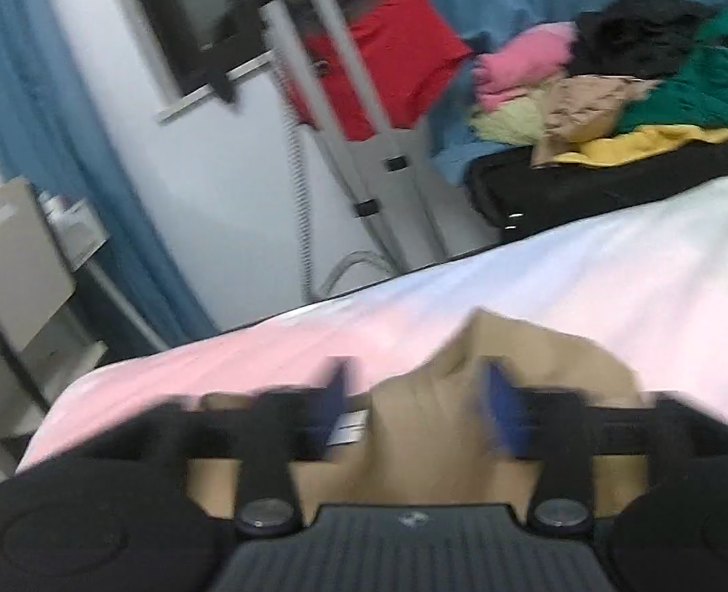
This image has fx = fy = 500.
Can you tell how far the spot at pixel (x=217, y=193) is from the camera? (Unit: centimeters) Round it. approx. 148 cm
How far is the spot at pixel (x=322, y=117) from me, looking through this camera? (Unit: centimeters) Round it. approx. 76 cm
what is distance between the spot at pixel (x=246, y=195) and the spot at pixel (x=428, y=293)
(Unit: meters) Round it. approx. 1.23 m
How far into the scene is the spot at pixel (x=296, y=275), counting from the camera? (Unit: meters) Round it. approx. 1.60 m
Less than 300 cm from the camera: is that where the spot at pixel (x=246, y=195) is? yes
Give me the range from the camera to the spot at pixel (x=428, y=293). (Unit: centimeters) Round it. approx. 35 cm
